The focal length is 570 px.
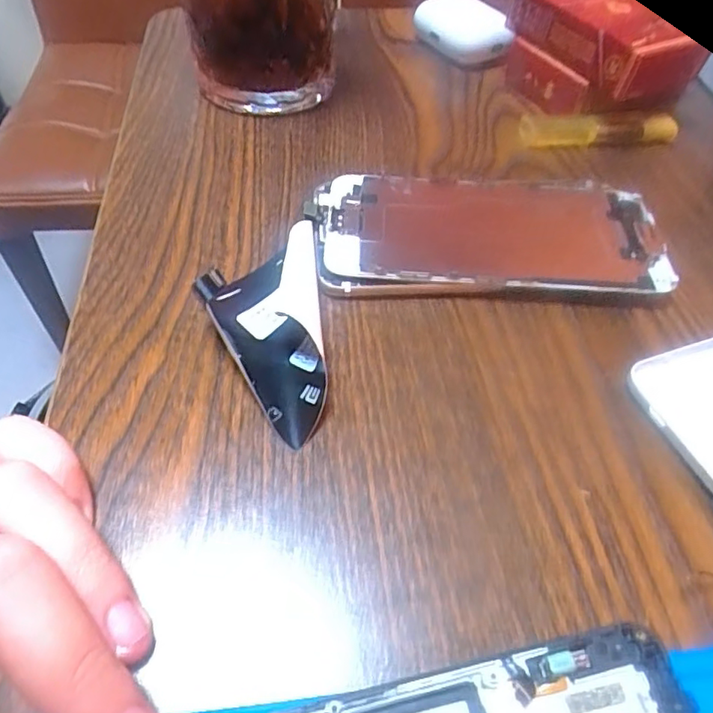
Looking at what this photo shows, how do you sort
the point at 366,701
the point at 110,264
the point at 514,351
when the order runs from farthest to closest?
1. the point at 110,264
2. the point at 514,351
3. the point at 366,701

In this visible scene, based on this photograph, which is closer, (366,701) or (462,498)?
(366,701)

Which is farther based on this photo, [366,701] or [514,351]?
[514,351]

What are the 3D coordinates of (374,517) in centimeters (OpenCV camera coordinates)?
(0.5, 4.6, 16.4)

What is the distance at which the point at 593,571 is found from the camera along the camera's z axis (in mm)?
158

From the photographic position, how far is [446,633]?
146 mm

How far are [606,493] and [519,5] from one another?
262 millimetres

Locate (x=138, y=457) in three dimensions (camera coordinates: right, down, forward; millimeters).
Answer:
(-65, 30, 172)

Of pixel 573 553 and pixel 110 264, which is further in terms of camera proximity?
pixel 110 264

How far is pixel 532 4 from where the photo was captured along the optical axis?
0.967 feet

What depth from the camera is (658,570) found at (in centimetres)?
15.9

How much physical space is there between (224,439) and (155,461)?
0.069ft

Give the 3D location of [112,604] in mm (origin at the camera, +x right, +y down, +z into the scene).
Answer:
(-58, 59, 137)

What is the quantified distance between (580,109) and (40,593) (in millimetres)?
305

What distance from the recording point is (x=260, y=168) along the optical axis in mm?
270

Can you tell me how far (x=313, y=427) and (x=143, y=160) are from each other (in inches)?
6.53

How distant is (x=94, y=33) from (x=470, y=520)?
1.184 metres

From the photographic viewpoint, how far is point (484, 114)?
0.996 feet

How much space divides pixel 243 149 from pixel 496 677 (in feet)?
0.787

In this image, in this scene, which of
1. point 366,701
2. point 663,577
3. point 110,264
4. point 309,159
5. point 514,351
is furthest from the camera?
point 309,159

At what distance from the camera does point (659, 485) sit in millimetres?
175

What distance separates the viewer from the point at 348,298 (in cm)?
21.6

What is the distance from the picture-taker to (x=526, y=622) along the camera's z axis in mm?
149
